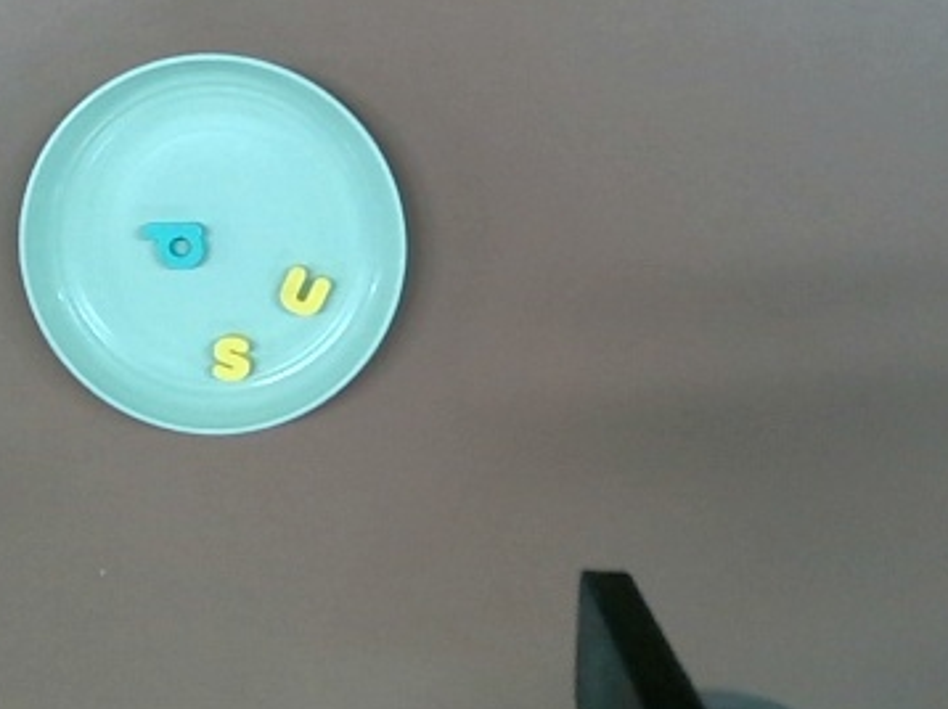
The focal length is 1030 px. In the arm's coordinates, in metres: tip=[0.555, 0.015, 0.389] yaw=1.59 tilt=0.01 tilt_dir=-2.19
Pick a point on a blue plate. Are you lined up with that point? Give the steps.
Blue plate: pixel (202, 178)
Spot straight below the gripper: (329, 250)
Error right in the picture ≈ -0.066 m
Error up in the picture ≈ 0.039 m
Picture right, in the arm's axes = (cos(yaw), sin(yaw)) = (cos(1.59), sin(1.59)) = (-0.019, 1.000)
Picture up, in the arm's axes = (-sin(yaw), cos(yaw)) = (-1.000, -0.019)
Move = error right * picture right + error up * picture up = -0.066 * (-0.019, 1.000) + 0.039 * (-1.000, -0.019) = (-0.038, -0.067) m
Target = tip + move = (0.555, 0.015) + (-0.038, -0.067) = (0.517, -0.052) m
Distance to move = sqrt((-0.038)^2 + (-0.067)^2) = 0.077 m
Lined up (within 0.02 m)? 0.077 >= 0.02, so no
